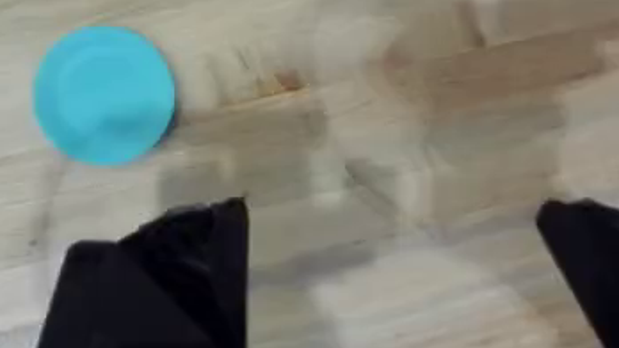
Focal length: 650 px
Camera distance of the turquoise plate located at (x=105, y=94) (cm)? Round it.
52
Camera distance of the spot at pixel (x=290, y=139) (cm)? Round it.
55
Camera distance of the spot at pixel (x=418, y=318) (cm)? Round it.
57
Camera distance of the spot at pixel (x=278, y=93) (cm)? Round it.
55
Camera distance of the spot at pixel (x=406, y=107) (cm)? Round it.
57
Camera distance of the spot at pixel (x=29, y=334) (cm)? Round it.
52
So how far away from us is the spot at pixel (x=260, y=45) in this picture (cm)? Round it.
55
